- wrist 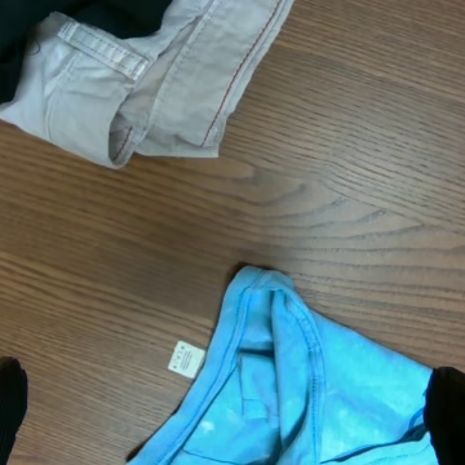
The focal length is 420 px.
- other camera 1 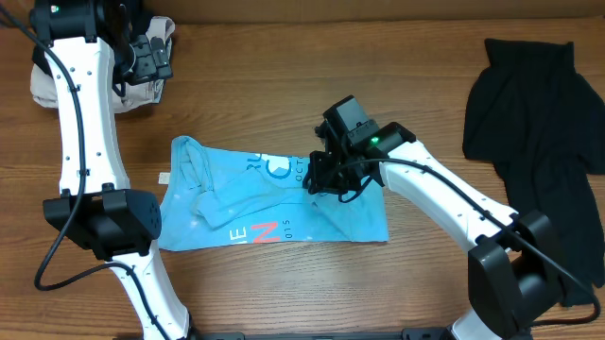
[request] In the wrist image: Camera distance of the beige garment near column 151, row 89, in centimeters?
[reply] 20.9
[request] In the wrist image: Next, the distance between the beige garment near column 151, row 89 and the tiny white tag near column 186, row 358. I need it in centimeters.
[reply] 21.0
